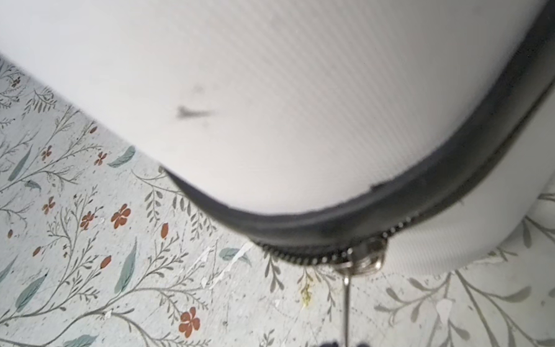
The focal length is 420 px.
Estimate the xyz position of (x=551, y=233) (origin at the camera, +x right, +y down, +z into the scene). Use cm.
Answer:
(11.0, 2.3, 15.4)

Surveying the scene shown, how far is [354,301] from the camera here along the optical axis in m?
0.192

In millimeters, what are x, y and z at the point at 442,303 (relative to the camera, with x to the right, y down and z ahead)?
(69, 50, 169)

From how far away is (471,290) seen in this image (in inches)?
6.47

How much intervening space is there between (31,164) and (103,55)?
0.415 m

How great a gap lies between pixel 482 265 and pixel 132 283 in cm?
20.6

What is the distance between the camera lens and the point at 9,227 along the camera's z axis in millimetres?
392

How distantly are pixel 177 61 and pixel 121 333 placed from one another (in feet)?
0.811

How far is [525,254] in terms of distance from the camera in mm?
157

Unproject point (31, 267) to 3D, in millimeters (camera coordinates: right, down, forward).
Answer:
(-174, 62, 348)

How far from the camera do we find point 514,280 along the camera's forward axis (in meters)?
0.156

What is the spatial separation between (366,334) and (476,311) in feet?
0.157

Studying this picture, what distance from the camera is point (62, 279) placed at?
322mm

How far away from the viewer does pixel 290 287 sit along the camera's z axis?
8.47 inches

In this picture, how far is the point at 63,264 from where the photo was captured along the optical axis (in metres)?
0.328

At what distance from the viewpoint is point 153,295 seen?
0.875ft
